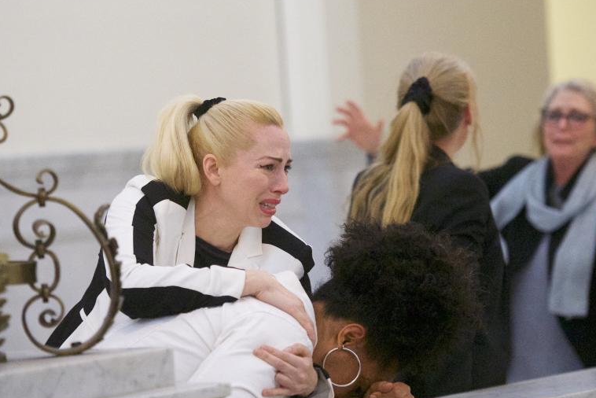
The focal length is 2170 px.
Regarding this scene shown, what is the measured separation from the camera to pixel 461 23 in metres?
14.0

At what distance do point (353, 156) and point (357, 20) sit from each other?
84cm

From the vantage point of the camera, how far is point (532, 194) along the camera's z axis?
10.0 metres

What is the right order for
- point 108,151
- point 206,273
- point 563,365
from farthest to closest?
point 108,151
point 563,365
point 206,273

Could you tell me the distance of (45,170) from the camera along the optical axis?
3939 mm

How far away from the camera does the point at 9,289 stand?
10335 mm

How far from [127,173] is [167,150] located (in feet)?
19.5

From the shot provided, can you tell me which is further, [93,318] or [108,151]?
[108,151]

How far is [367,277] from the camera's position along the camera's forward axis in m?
4.77

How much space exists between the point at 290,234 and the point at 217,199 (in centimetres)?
25

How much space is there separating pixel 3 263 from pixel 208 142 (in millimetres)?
1629

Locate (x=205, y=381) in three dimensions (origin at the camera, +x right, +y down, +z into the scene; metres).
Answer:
(-0.18, 0.35, 4.17)

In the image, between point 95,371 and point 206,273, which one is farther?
point 206,273

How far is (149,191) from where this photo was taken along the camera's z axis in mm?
5177

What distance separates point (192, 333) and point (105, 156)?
6631 mm

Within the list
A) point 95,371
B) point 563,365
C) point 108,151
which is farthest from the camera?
point 108,151

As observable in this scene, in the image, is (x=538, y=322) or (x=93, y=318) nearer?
(x=93, y=318)

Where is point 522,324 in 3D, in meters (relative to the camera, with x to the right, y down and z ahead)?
(0.97, 0.54, 9.34)

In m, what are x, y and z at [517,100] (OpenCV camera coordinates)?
(1.46, -0.66, 14.41)

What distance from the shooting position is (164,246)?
16.9 ft

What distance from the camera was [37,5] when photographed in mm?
11416

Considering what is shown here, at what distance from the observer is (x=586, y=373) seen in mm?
6499

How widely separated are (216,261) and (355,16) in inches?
305
